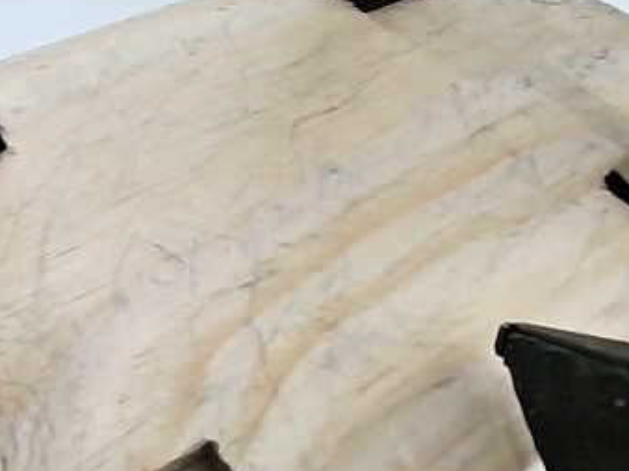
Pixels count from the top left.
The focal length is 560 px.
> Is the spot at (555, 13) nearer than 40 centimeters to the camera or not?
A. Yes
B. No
A.
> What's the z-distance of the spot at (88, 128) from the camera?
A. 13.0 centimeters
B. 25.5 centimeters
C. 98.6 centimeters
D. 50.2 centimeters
A.
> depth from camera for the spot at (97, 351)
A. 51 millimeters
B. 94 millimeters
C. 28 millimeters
B.
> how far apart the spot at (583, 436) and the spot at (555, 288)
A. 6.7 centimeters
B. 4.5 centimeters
B.
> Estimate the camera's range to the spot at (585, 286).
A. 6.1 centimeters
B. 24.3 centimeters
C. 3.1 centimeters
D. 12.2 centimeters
D.
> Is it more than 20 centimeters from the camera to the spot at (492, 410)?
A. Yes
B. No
B.
